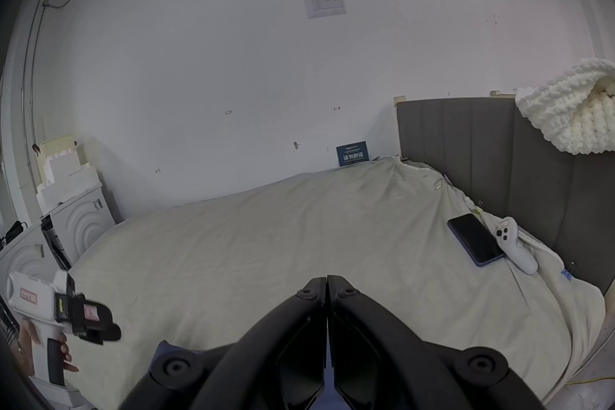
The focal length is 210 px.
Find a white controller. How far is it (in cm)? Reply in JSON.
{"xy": [506, 234], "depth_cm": 33.3}
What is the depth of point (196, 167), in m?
1.17
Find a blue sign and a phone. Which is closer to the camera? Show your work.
Blue sign: pixel (349, 153), depth ≈ 123.4 cm
Phone: pixel (480, 244), depth ≈ 38.8 cm
Comparison: 38.8 < 123.4
Closer to the camera: phone
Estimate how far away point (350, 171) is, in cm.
107.3
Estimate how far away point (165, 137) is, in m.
1.09
